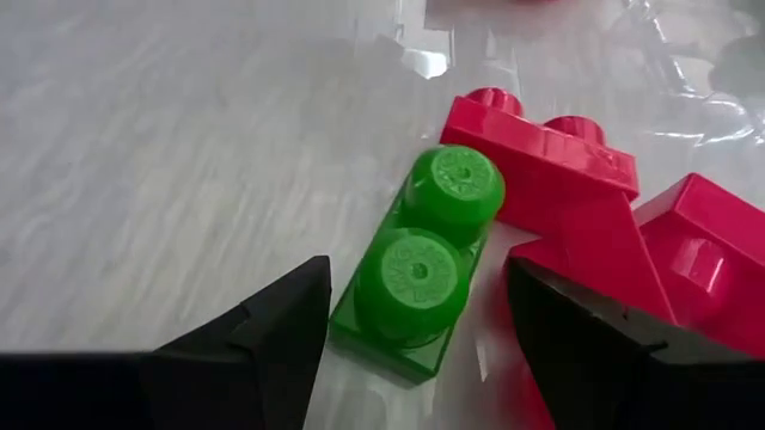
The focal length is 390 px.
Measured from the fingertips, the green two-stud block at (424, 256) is 1.0 cm away.
